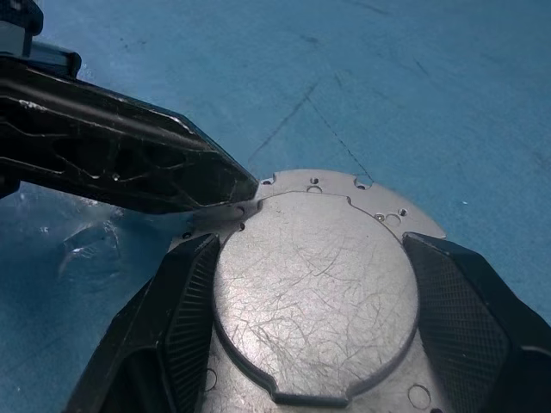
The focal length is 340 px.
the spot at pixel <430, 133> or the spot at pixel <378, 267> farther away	the spot at pixel <430, 133>
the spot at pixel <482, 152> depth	7.0 in
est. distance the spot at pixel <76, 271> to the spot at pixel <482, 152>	7.9 in
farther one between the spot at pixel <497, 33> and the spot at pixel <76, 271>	the spot at pixel <497, 33>
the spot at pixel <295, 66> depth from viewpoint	8.3 in
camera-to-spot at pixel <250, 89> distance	7.8 in
